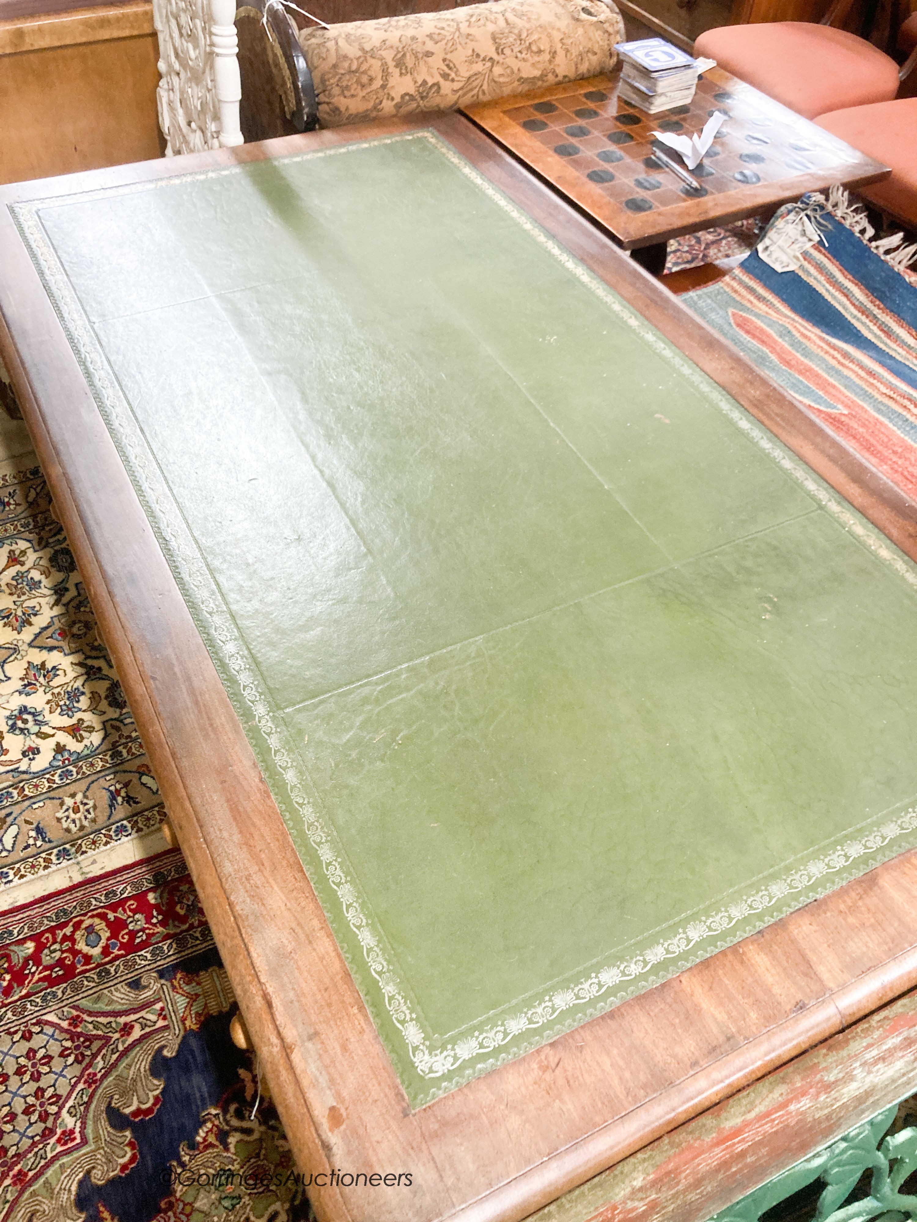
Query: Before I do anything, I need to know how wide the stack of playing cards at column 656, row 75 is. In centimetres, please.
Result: 11.2 centimetres
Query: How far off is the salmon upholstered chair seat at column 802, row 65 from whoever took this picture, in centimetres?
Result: 264.6 centimetres
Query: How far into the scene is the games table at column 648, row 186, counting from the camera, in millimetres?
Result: 1997 millimetres
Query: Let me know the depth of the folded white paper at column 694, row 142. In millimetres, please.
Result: 2041 millimetres
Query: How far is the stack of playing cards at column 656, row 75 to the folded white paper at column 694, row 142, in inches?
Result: 6.1 inches
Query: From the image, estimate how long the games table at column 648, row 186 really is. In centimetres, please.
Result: 63.8 centimetres
